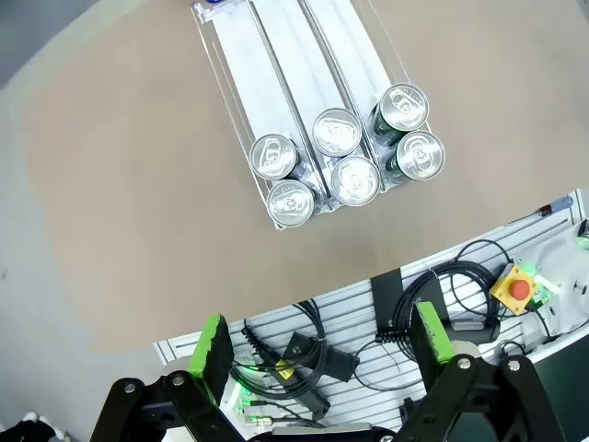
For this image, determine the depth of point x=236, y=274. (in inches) 21.3 in
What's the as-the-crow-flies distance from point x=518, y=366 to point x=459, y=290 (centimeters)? 49.5 cm
